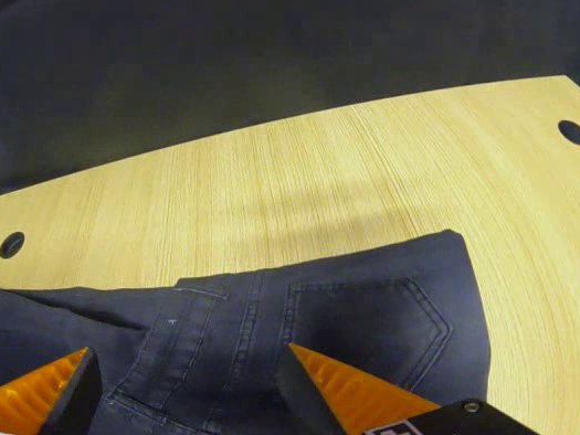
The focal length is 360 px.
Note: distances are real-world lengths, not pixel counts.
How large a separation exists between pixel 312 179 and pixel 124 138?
266 mm

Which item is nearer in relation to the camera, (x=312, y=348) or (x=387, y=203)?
(x=312, y=348)

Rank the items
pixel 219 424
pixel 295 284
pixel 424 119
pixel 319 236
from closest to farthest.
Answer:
pixel 219 424 → pixel 295 284 → pixel 319 236 → pixel 424 119

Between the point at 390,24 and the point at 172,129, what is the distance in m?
0.324

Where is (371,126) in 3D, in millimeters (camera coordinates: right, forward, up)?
(110, 433, 127)

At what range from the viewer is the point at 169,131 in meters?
0.446

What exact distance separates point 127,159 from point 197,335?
0.344 m

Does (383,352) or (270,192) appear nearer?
(383,352)

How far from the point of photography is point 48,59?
0.292 meters

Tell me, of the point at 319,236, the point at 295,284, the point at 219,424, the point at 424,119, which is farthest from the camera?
the point at 424,119

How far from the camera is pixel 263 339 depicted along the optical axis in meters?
0.241

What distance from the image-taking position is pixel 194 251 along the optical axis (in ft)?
1.160

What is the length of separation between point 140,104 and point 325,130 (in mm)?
236

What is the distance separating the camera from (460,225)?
32.8 cm

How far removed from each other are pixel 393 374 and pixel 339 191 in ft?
0.741

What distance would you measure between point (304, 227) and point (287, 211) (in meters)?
0.031

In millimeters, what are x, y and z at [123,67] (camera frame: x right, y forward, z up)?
(-178, 335, 195)

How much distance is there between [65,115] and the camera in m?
0.374

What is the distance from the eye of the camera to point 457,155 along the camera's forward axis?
38.7 centimetres

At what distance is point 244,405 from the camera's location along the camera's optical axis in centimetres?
20.2

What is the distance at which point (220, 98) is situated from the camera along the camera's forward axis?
41.2cm

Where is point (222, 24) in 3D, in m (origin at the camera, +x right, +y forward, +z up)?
(-0.056, 0.317, 0.228)
